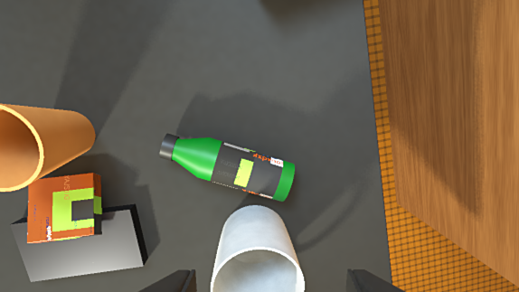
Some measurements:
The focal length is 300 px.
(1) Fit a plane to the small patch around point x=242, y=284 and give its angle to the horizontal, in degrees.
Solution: 89 deg.
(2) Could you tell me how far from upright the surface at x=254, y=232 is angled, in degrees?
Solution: 0 deg.
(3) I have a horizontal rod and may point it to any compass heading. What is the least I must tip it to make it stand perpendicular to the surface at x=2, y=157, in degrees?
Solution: 6 deg.
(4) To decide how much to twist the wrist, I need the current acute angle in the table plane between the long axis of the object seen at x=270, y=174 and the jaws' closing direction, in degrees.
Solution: 18 deg.
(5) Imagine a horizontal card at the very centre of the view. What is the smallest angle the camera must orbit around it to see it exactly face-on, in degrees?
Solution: 9 deg.
